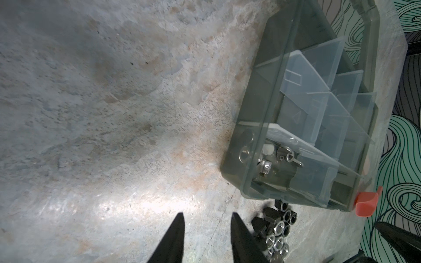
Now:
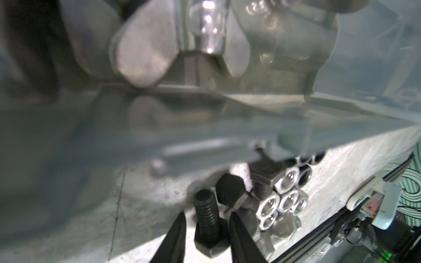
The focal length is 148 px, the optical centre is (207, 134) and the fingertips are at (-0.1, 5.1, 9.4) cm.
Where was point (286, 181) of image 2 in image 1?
[278, 228]
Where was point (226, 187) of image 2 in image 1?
[256, 222]
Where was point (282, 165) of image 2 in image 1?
[279, 215]
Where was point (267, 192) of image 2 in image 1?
[271, 231]
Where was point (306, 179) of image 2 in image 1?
[287, 232]
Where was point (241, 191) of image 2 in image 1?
[264, 222]
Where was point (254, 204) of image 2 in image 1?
[265, 236]
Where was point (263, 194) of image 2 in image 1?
[269, 231]
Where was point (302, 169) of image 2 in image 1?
[285, 224]
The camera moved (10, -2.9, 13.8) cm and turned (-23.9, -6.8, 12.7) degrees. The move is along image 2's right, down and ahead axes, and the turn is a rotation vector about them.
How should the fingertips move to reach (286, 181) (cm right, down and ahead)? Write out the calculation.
In image 1: (278, 228)
Lens distortion: small, but non-square pixels can throw off triangulation
Depth ≈ 11.9 cm
Right of the camera ≈ 6.4 cm
Down from the camera ≈ 3.5 cm
Offset = (right, down, depth) - fingertips = (6.4, 3.5, 11.9) - (-0.1, 5.1, 9.4) = (6.5, -1.6, 2.5) cm
Between the fingers? no
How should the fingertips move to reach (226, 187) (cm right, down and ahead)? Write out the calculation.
In image 1: (256, 222)
Lens distortion: small
Without the rotation = (256, 222) rotated by (23.9, 6.8, -12.7) degrees = (279, 141)
Shift in x = 279 - 226 = 53 px
Pixels from centre = 279 - 207 = 72 px
Depth = (focal length × move right - pixels from centre × move ahead) / shift = (148 × 10 - 72 × 13.8) / 53 = (1480 - 993.6) / 53 = 486.4 / 53 = 9.2 cm
Right of the camera ≈ 1.2 cm
Down from the camera ≈ 3.0 cm
Offset = (right, down, depth) - fingertips = (1.2, 3.0, 9.2) - (-0.1, 5.1, 9.4) = (1.3, -2.1, -0.2) cm
Between the fingers? no
